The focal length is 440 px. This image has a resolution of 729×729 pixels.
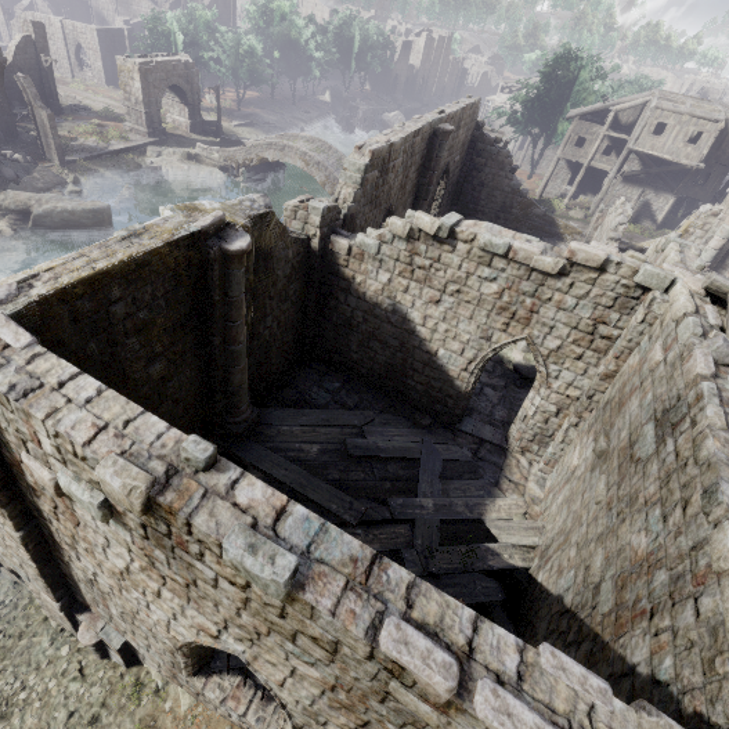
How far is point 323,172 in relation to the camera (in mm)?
38466

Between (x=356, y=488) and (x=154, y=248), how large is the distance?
7.82 m

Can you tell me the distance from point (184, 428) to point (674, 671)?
32.2 feet

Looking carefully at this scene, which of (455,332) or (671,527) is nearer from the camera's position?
(671,527)

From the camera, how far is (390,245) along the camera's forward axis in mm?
12469

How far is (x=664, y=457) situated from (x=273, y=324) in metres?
9.74

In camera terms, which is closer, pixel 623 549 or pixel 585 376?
pixel 623 549

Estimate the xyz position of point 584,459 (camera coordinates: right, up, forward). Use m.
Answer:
(5.39, -2.34, 11.22)

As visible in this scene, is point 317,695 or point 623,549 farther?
point 623,549

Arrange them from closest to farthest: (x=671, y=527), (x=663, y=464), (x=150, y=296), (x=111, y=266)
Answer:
(x=671, y=527), (x=111, y=266), (x=663, y=464), (x=150, y=296)

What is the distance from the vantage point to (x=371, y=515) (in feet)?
36.8

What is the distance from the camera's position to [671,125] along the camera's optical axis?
32764 millimetres

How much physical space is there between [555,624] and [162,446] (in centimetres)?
814

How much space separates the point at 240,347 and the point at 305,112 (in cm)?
6774

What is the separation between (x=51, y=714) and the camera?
899cm

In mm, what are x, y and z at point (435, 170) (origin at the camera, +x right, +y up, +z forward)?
(3231, 9029, 20658)

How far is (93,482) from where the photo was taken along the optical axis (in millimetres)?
4814

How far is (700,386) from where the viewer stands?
7.21 m

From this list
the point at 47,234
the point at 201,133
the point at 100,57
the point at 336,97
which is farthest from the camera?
the point at 336,97

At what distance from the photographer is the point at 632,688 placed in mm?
5672

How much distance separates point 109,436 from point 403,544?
8.23 meters

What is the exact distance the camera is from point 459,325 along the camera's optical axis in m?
12.9

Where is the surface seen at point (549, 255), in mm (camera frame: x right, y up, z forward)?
(4447, 2648, 10883)
